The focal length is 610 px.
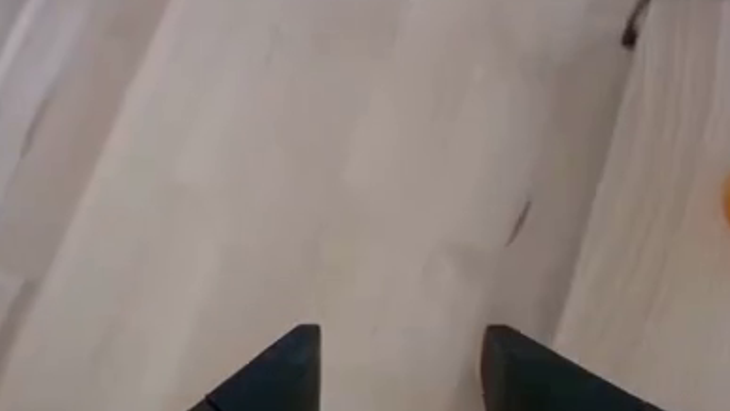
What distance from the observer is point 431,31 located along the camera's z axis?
35.4cm

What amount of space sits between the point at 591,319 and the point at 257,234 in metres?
0.175

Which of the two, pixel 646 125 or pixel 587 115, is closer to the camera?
pixel 646 125

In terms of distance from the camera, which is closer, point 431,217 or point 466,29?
point 431,217

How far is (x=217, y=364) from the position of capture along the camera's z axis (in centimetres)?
31.6

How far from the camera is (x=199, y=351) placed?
1.047 feet

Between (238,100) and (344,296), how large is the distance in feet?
0.429

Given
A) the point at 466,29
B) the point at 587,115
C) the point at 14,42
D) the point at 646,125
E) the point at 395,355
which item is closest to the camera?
the point at 646,125

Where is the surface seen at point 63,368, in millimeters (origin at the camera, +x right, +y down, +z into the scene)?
(-167, 90, 325)

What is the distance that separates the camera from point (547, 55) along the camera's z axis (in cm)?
34.2

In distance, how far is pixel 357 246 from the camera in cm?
32.5

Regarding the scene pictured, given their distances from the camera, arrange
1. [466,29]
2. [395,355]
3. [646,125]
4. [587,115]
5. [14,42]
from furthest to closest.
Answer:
[14,42]
[466,29]
[587,115]
[395,355]
[646,125]

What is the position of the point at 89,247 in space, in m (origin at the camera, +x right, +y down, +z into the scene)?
(-0.158, 0.024, 0.343)

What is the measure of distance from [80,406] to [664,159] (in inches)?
12.50

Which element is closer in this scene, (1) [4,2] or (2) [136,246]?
(2) [136,246]

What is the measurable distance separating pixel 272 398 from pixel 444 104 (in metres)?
0.283

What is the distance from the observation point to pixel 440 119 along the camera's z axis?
339 millimetres

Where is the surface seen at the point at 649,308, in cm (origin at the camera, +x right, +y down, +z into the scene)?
(12.0, 4.4, 25.7)

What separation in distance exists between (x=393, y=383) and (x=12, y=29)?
0.325 m

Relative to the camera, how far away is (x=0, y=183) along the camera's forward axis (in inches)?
14.21

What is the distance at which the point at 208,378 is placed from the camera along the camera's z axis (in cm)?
31.5

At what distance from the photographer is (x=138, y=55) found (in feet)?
1.225

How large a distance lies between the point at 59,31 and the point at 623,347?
0.368 m
